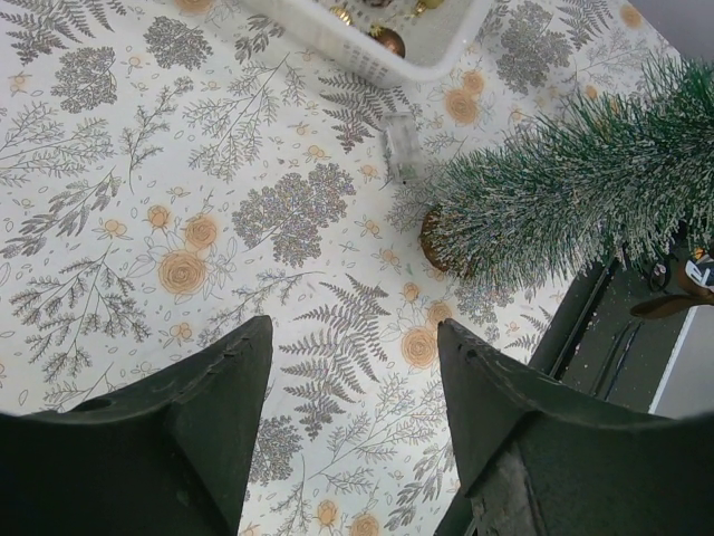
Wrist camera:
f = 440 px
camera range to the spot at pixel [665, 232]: 0.268 m
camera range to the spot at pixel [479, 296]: 0.473 m
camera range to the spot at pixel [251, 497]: 0.368 m
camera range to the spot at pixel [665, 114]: 0.242 m
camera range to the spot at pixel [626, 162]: 0.255 m
